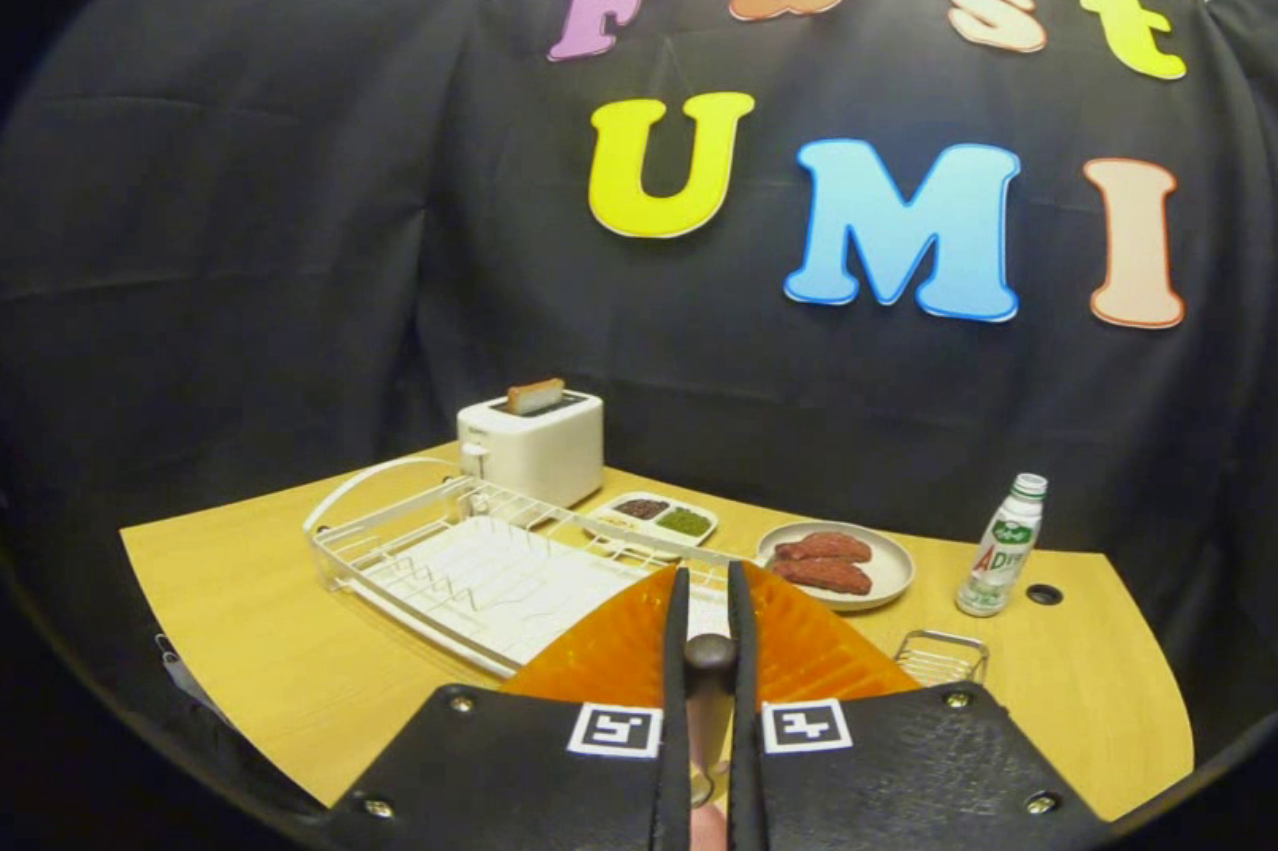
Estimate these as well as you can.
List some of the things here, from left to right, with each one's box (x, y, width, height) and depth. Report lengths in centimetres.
1. white dish rack: [304, 458, 682, 227]; 47.0 cm
2. white toaster: [457, 390, 147, 117]; 63.8 cm
3. yellow letter U: [588, 92, 167, 146]; 86.6 cm
4. round plate: [755, 521, 160, 91]; 56.0 cm
5. reddish-brown sausage: [772, 558, 100, 38]; 52.2 cm
6. blue letter M: [783, 139, 237, 183]; 66.7 cm
7. metal wire rack: [896, 629, 93, 57]; 37.5 cm
8. white bottle: [955, 474, 93, 142]; 44.1 cm

